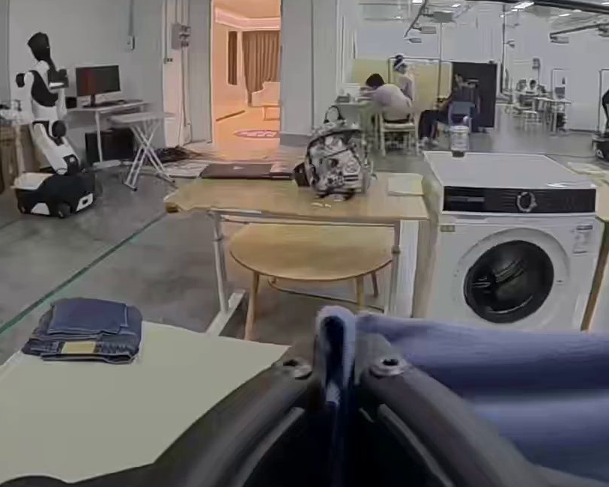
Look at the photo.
Pixel <50, 167> sits 11.4 feet from the camera.
A string stretched from pixel <5, 234> to pixel <526, 229> would measure 11.7 feet.
The distance between the lens and pixel <526, 229> is 4.4 feet.
When pixel <604, 144> and pixel <286, 287> are compared by distance to the camera, the closer is pixel <286, 287>.
